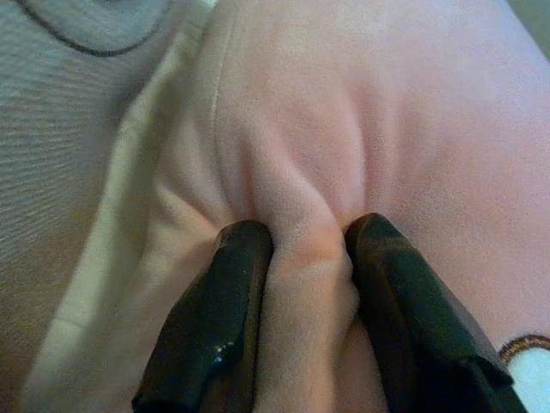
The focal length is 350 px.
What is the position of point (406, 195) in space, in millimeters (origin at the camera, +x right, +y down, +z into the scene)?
(38, -3, 100)

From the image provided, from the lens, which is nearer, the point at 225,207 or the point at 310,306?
the point at 310,306

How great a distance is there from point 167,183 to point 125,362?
2.05 inches

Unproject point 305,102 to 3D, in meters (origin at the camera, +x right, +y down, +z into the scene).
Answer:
(0.009, -0.030, 0.099)

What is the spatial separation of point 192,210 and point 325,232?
41 millimetres

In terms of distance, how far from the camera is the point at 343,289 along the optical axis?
0.265 ft

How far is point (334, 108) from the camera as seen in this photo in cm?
10.0

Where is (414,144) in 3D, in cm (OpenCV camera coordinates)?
(4.1, -1.8, 10.2)

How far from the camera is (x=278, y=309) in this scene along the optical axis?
0.246 feet

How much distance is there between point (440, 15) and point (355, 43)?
36mm

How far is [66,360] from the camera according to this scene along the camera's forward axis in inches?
4.45

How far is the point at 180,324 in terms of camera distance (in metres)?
0.060

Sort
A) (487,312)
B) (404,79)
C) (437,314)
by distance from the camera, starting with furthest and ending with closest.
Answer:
1. (404,79)
2. (487,312)
3. (437,314)

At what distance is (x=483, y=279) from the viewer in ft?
0.293

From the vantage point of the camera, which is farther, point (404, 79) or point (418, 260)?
point (404, 79)

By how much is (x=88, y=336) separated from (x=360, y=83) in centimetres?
12.0

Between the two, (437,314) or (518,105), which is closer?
(437,314)

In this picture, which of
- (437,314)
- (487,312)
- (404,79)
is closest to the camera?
(437,314)

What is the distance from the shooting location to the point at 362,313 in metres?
0.081

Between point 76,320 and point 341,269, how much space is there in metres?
0.095

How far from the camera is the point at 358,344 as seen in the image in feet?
0.251

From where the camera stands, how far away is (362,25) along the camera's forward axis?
11.0 cm
